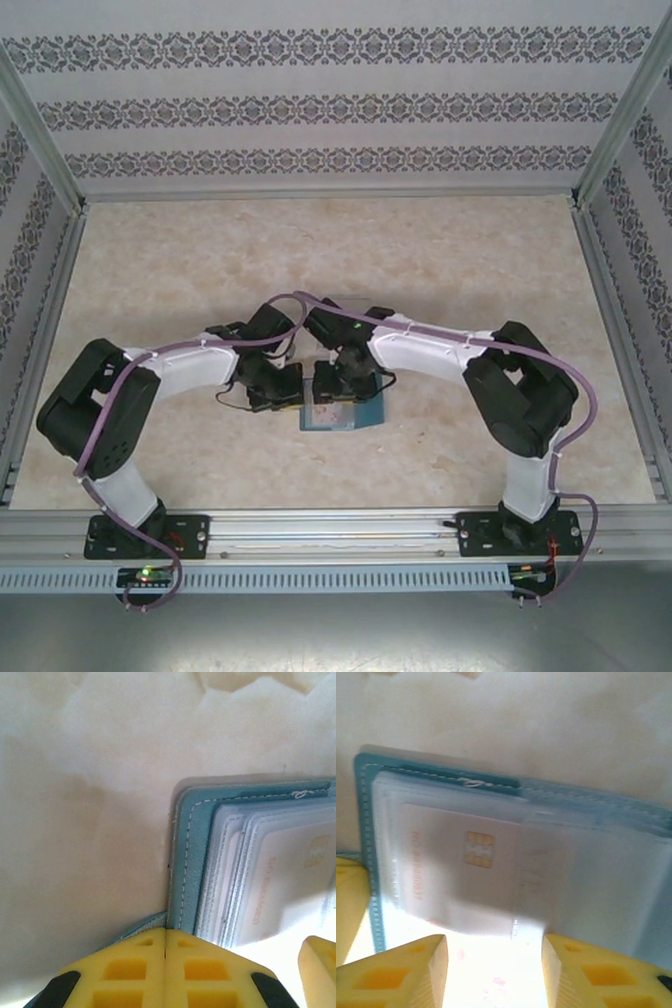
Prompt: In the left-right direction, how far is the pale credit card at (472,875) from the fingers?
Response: Left: 0.7 cm

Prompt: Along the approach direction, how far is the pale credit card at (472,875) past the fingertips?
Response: 0.8 cm

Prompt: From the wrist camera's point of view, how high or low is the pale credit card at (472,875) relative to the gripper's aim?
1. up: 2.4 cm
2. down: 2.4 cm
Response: 1

